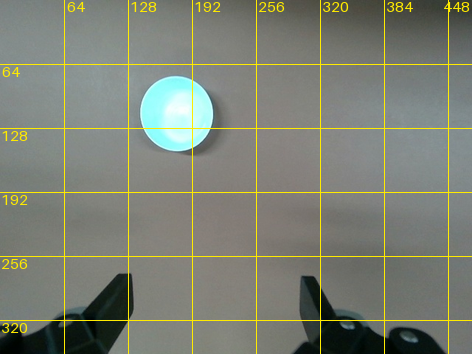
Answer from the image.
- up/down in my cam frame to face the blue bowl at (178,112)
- Up.
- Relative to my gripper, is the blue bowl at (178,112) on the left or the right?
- Left.
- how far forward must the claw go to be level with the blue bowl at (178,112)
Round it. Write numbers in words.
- Thirty-six centimetres.
